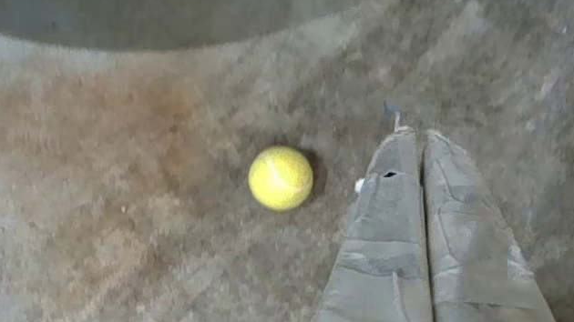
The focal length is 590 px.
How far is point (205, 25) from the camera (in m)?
0.679
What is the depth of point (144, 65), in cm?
66.6
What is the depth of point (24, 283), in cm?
61.7
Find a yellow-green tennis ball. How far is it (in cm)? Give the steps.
Location: (278, 172)
Edges: (248, 178), (312, 178)
Size in pixels = 312 - 248 = 64 px
Actual size ~ 6.6 cm
Depth = focal length * actual size / size in pixels = 590 * 6.6 / 64 = 60.8 cm
